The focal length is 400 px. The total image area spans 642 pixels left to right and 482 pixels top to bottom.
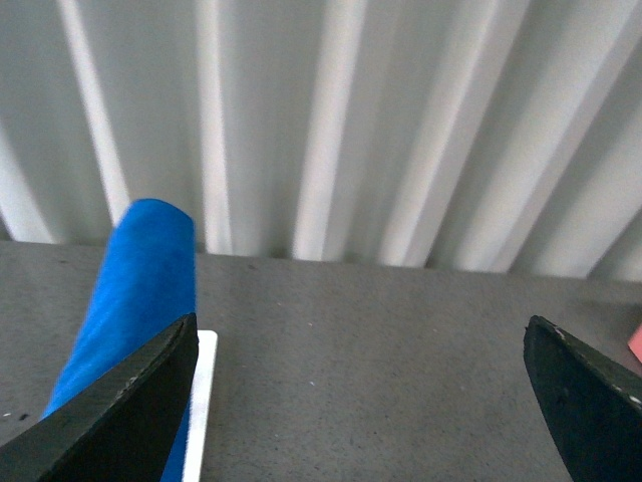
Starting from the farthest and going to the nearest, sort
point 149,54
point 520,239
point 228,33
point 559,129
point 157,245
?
point 520,239 → point 559,129 → point 149,54 → point 228,33 → point 157,245

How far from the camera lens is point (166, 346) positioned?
8.5cm

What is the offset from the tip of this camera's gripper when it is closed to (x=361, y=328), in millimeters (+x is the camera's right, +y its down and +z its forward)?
(48, 93, 461)

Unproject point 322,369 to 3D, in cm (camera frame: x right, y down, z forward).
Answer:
(0.2, 15.2, 50.2)

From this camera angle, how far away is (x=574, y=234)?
0.689 meters

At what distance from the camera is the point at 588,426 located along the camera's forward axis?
79mm

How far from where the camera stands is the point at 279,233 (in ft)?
2.191

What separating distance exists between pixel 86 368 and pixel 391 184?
1.565 ft

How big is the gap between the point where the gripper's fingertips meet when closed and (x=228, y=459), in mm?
373

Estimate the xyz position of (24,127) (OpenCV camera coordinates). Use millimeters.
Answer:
(-382, -155, 511)

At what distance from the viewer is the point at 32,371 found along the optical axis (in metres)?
0.448

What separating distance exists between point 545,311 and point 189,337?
68.0 cm

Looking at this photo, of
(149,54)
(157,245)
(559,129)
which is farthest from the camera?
(559,129)

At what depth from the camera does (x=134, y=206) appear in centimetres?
40.8

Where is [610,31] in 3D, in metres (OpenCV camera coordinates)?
(0.336, -0.250, 0.461)

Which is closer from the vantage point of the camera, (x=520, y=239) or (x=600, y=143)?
(x=600, y=143)

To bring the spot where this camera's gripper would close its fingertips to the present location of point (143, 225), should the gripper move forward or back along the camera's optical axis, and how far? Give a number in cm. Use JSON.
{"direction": "forward", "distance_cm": 28.5}

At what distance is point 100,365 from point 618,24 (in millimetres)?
627

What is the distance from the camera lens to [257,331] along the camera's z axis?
0.533 meters

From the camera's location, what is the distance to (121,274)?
0.340 metres

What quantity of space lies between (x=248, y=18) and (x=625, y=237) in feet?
2.403

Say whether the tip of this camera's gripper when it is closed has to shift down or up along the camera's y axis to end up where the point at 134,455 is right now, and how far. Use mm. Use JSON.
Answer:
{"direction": "down", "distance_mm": 17}

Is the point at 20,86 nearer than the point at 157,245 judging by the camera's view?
No

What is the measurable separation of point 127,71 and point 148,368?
49.2 cm

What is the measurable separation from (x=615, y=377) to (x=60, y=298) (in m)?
0.611

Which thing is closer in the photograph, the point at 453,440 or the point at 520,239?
the point at 453,440

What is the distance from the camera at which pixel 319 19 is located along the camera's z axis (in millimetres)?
448
